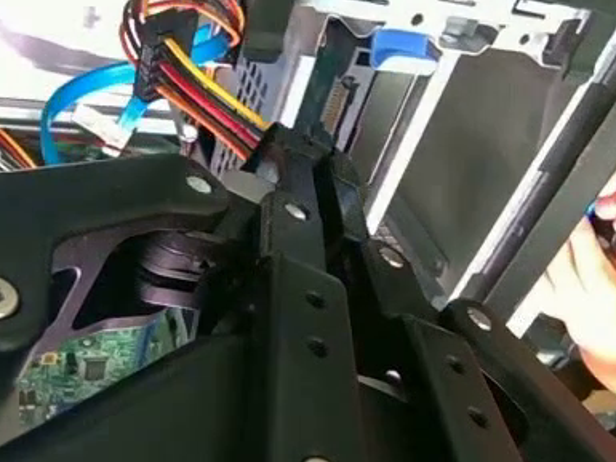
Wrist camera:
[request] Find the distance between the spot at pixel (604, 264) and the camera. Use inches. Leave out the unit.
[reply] 19.3
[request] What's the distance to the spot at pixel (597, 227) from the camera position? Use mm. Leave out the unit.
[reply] 479
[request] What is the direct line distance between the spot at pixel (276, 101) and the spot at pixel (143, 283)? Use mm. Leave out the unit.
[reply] 99
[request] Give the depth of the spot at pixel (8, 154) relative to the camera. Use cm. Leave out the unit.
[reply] 24.4
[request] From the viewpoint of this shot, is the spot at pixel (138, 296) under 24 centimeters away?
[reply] yes
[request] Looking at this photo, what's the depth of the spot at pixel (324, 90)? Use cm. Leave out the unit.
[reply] 18.2
